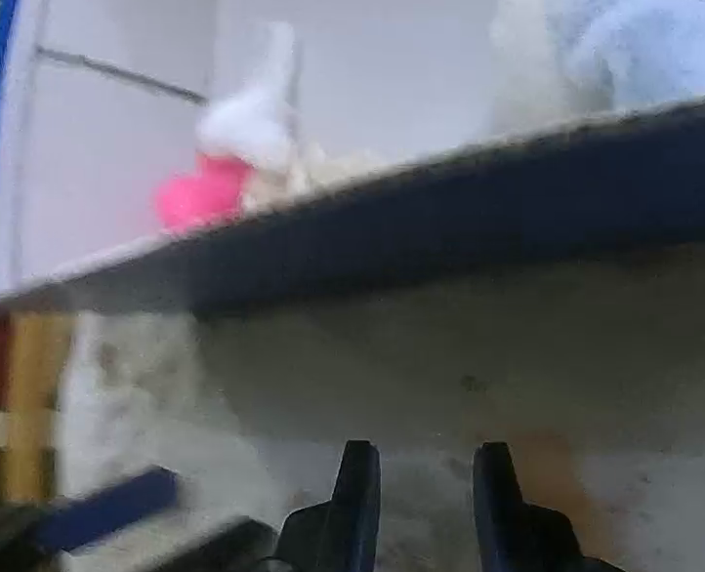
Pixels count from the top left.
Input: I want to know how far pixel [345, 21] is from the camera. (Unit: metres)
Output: Around 0.227 m.
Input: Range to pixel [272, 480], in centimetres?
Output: Pixel [272, 480] sits about 21.6 cm away.
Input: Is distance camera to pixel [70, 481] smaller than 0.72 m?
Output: yes
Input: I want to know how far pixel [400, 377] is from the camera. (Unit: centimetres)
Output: The camera is 18.9 cm from pixel [400, 377].
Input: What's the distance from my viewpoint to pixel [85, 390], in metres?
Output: Somewhere near 0.336 m.
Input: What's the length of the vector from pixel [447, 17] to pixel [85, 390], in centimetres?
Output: Estimated: 28.6 cm.
